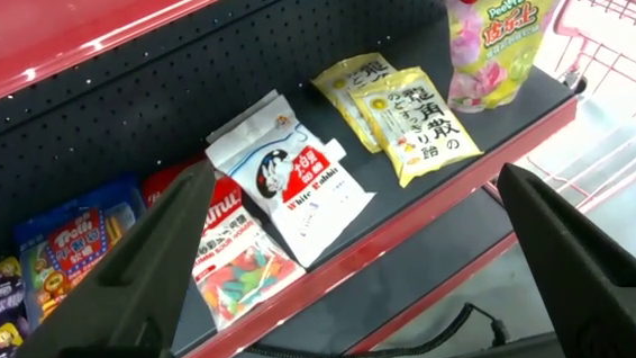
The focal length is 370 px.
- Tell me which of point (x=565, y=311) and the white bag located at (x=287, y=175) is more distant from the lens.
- The white bag located at (x=287, y=175)
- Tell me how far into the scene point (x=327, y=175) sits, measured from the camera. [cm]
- About 52.0 cm
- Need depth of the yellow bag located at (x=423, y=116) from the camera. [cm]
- About 56.7 cm
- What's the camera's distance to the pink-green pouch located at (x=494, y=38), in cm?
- About 50.7 cm
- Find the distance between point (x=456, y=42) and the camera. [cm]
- About 50.1 cm
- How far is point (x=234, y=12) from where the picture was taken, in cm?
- About 51.8 cm
